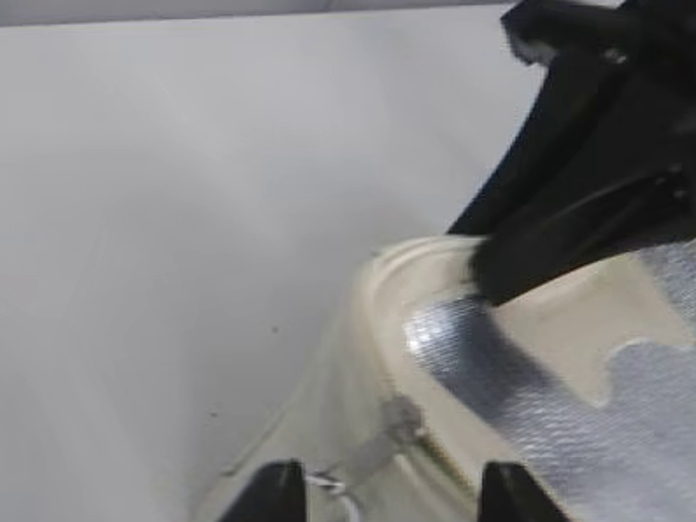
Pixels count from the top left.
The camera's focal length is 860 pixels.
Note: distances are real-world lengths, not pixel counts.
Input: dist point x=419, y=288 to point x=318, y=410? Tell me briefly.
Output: Roughly 44 mm.
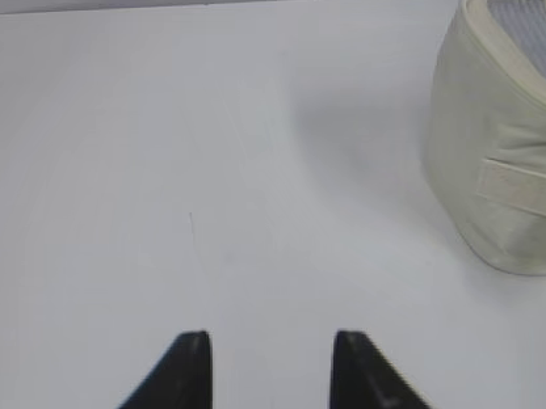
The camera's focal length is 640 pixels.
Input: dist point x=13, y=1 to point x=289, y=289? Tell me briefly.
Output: Roughly 490 mm.
